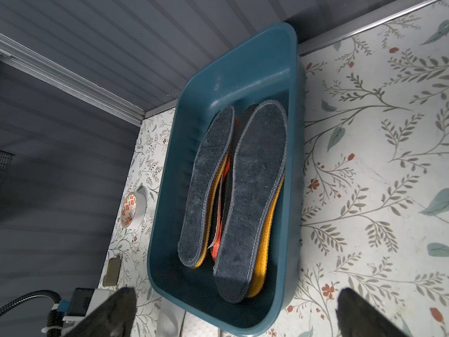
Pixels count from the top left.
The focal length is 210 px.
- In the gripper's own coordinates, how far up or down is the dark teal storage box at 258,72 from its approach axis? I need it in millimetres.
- up 85 millimetres
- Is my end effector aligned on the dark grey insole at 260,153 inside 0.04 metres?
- yes
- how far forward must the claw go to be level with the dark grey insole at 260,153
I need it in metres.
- 0.208 metres
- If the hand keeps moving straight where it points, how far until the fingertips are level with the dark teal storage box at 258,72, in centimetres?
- 31.2 centimetres
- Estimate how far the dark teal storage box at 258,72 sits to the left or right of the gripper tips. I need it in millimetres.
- right 30 millimetres
